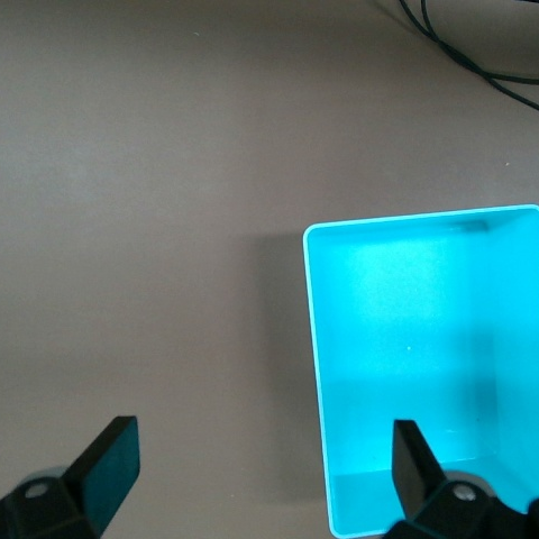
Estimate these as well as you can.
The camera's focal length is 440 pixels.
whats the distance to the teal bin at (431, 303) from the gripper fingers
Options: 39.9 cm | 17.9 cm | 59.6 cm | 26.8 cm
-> 39.9 cm
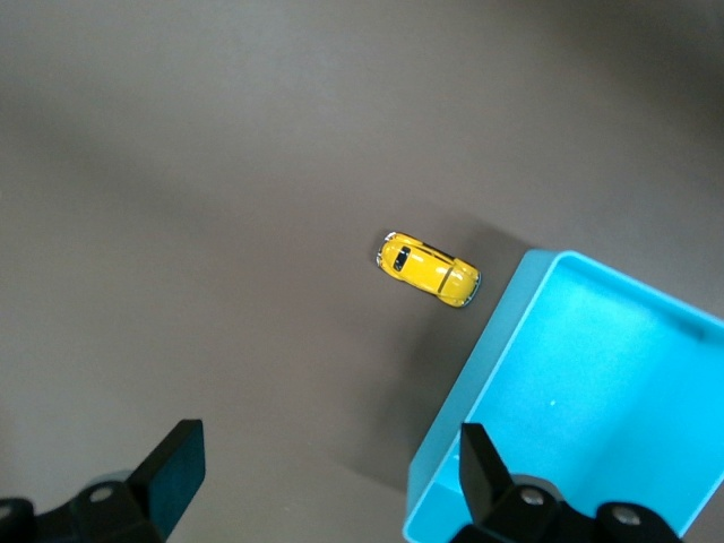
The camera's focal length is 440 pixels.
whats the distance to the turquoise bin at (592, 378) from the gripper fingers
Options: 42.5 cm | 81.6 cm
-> 42.5 cm
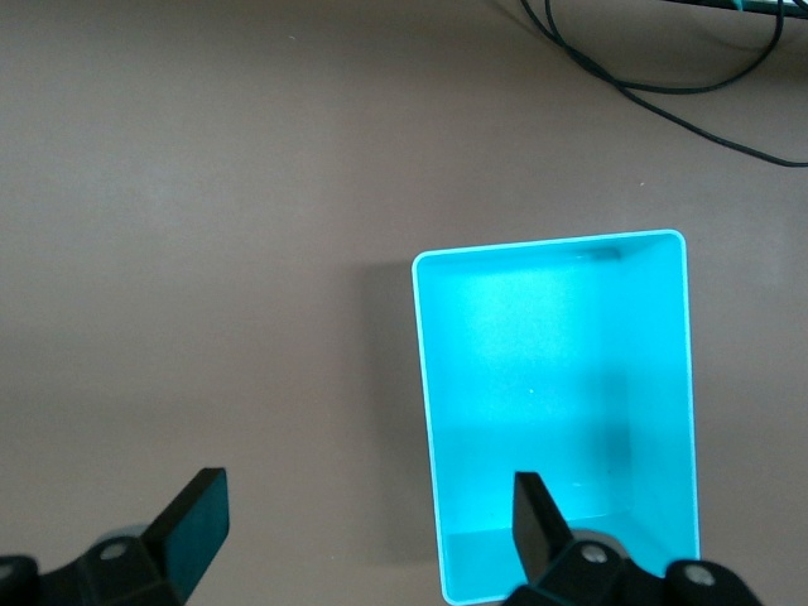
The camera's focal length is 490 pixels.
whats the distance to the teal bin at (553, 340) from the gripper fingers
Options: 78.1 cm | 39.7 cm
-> 39.7 cm
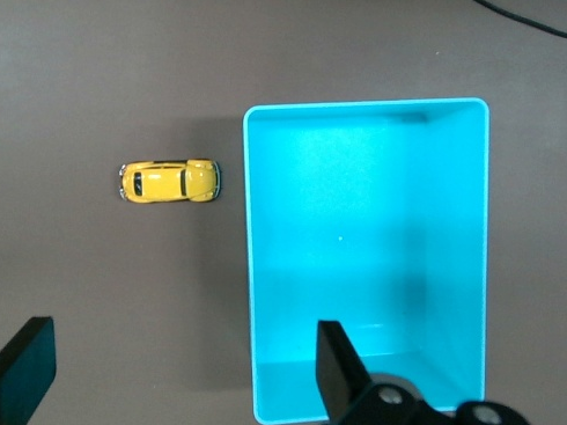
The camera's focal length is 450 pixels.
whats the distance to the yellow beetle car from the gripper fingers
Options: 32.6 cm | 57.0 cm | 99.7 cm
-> 32.6 cm
